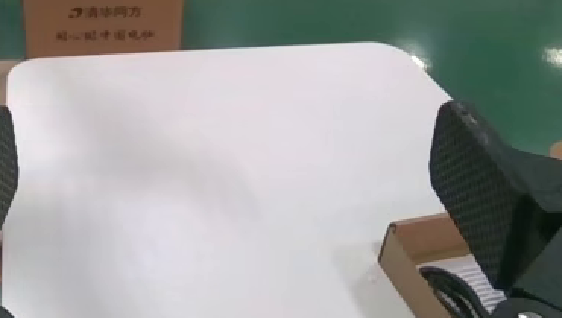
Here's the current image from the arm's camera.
(1) Depth ordering question: the spot at pixel x=404, y=187 in front of the spot at pixel x=78, y=308 relative to the camera? Yes or no?
Solution: No.
(2) Which is nearer to the camera, would you say: the spot at pixel x=436, y=47 or the spot at pixel x=135, y=271?
Solution: The spot at pixel x=135, y=271.
(3) In this image, is the spot at pixel x=225, y=102 over 190 cm away from the camera? Yes or no?
Solution: No.
(4) How far from the camera would you say the spot at pixel x=464, y=46 is (centimetres)?
Solution: 252.9 cm.
(5) depth from camera for the spot at pixel x=25, y=124
(in centimetres)
Solution: 78.3 cm.
